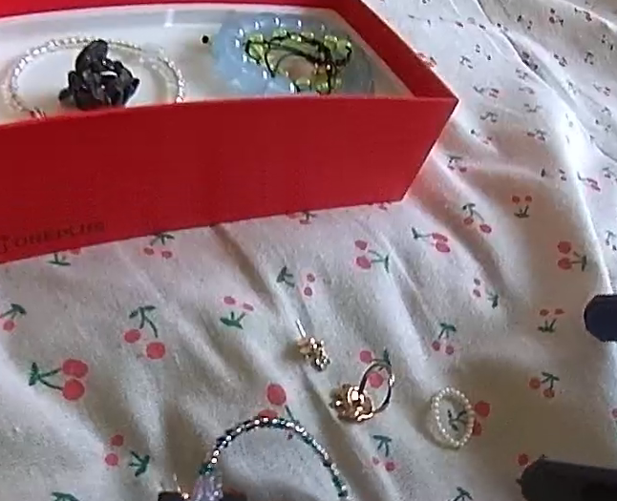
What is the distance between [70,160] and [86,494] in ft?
0.308

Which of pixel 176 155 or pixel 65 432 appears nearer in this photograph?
pixel 65 432

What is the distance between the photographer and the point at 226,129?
178 mm

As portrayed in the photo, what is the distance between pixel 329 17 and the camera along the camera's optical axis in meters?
0.262

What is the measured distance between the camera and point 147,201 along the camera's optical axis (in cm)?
18.7

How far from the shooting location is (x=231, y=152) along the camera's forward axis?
187mm

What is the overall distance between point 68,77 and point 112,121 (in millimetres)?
36

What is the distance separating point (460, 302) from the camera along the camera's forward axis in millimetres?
224

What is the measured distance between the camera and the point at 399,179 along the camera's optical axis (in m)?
0.242

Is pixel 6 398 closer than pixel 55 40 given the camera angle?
Yes

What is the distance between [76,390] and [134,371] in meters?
0.018

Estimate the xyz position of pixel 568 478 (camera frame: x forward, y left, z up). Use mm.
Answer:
(141, -74, -57)

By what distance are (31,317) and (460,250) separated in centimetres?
16.9

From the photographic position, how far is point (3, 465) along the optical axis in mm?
131

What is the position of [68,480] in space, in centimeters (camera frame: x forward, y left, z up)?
(13.7, 6.3, -6.0)

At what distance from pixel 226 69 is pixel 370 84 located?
5.9cm

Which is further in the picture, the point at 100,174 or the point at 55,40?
the point at 55,40

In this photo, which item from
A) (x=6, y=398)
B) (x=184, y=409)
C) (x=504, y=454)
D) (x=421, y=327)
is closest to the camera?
(x=6, y=398)

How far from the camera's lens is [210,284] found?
0.191m

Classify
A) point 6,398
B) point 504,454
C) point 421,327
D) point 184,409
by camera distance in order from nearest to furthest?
point 6,398 < point 184,409 < point 504,454 < point 421,327

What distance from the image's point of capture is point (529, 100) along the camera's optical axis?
336 mm

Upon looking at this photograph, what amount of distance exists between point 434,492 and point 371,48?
18.4 cm

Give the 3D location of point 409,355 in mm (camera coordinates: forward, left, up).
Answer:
(206, -36, -36)
